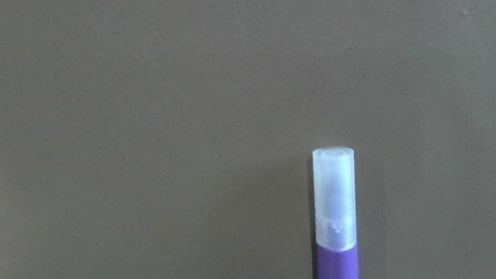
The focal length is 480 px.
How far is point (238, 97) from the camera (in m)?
0.19
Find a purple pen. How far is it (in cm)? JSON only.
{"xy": [333, 161], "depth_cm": 17.9}
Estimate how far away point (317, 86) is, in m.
0.19
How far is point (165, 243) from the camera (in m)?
0.19
